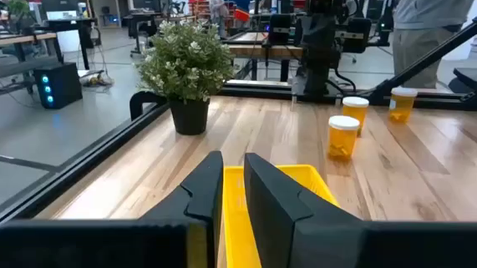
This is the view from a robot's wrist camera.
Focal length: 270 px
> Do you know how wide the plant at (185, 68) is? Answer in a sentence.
Edge to edge, the plant at (185, 68) spans 16.1 centimetres.
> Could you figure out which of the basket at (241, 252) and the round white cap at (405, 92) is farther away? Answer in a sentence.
Depth comparison of the basket at (241, 252) and the round white cap at (405, 92): the farther is the round white cap.
